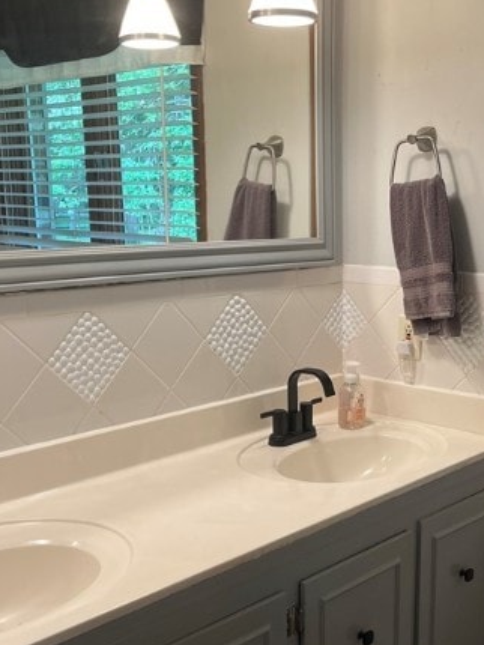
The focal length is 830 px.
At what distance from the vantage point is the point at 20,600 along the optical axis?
1.53 metres

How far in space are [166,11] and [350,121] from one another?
66 cm

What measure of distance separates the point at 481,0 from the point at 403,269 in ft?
2.23

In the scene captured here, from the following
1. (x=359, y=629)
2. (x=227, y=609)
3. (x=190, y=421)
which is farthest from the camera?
(x=190, y=421)

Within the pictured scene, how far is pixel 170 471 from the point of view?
6.28 feet

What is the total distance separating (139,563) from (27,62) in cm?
100

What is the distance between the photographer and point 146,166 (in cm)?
195

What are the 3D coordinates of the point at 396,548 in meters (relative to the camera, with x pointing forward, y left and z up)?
(1.80, -0.34, -0.51)

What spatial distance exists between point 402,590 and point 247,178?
3.62 ft

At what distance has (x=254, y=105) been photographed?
7.15 ft

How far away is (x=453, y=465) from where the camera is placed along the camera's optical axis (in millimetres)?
1914

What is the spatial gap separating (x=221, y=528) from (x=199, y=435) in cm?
52

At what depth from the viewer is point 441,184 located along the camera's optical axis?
2.13m

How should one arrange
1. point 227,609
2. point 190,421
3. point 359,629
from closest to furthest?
1. point 227,609
2. point 359,629
3. point 190,421

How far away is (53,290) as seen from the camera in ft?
5.88

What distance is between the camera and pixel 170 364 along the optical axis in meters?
2.02

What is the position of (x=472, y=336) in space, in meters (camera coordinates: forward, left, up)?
(2.17, -0.62, -0.04)

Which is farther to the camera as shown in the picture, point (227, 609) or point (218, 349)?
point (218, 349)

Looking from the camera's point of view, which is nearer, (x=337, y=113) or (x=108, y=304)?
(x=108, y=304)

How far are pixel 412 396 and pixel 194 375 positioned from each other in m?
0.65

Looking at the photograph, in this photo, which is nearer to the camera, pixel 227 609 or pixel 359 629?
pixel 227 609

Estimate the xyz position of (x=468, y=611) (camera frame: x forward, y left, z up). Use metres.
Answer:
(2.05, -0.58, -0.75)

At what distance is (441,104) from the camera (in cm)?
217
